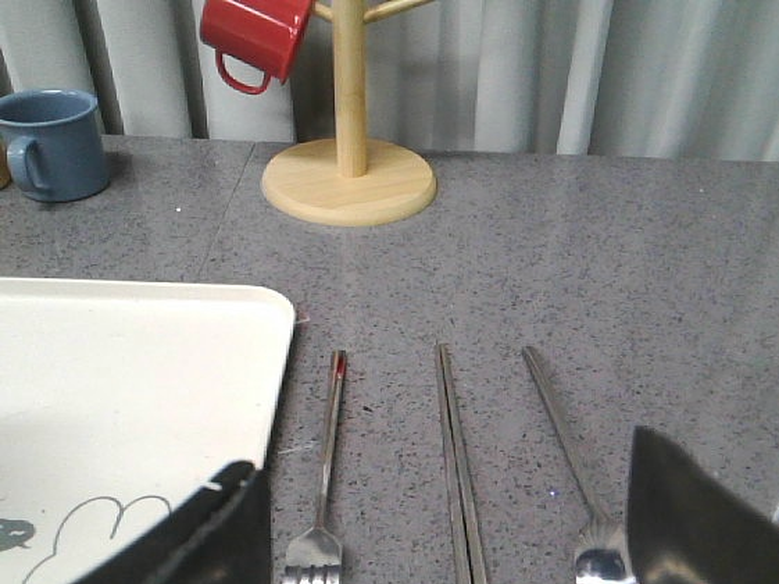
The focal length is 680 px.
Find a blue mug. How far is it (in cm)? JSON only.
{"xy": [57, 141], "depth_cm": 51.8}
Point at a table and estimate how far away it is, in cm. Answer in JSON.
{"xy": [624, 264], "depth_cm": 52.2}
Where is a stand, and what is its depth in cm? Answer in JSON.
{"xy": [347, 175], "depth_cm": 58.5}
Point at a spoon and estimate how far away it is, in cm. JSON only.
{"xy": [579, 480], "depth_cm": 35.1}
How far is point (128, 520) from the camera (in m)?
0.32
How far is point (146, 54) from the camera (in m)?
0.62
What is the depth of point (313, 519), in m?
0.33
